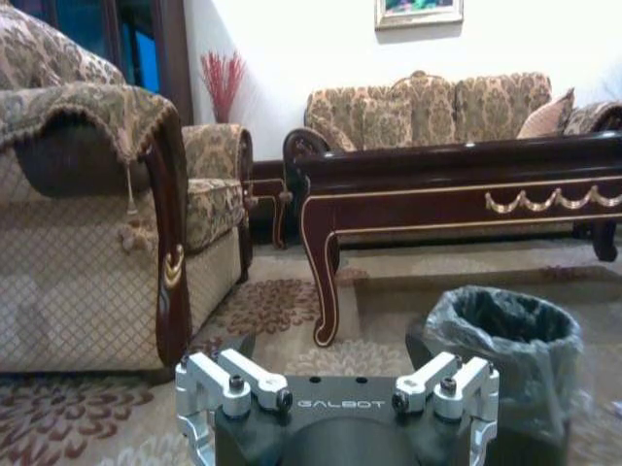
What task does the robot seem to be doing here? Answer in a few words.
Possibly tidying the living room
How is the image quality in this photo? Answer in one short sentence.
The room is fairly well lit, but the picture is somewhat soft and grainy.
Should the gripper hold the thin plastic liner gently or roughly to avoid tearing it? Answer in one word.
Gently
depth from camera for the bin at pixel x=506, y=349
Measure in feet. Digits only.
1.6
